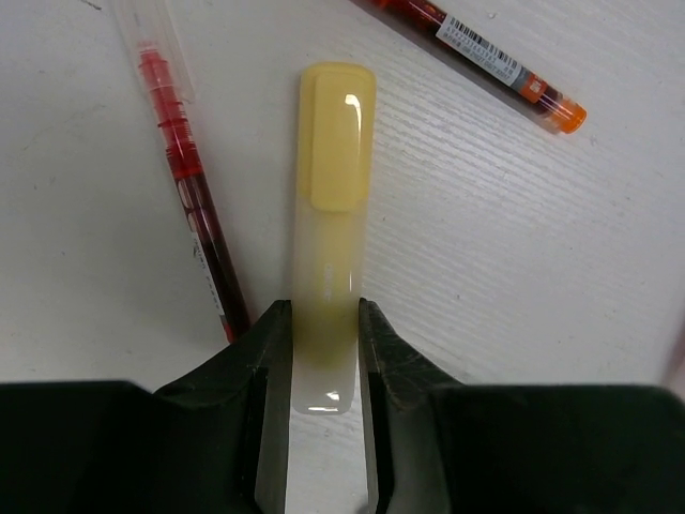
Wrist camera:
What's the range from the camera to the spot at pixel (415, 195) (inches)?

About 5.8 inches from the camera.

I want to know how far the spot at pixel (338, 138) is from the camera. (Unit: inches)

That's 4.9 inches.

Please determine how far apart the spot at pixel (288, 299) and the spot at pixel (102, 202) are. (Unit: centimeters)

7.0 centimeters

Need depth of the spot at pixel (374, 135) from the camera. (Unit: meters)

Looks like 0.141 meters.

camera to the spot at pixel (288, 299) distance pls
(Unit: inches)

About 5.9 inches.

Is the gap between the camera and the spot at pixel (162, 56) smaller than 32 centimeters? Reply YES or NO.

YES.

